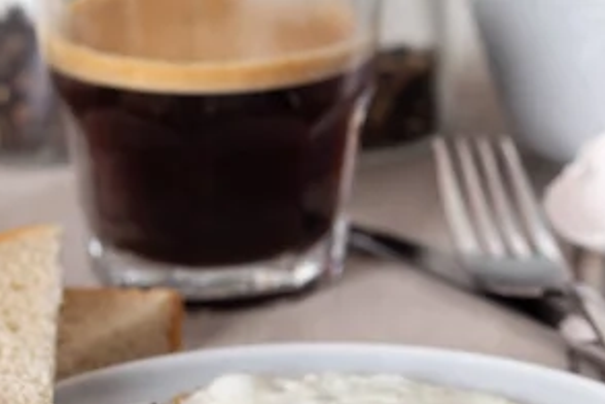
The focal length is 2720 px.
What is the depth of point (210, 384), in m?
0.54
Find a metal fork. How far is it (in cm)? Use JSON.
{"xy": [544, 271], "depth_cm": 62.5}
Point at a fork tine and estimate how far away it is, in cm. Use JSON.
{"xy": [527, 200], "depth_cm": 66.0}
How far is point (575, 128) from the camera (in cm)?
65.9
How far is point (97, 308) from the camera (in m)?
0.58
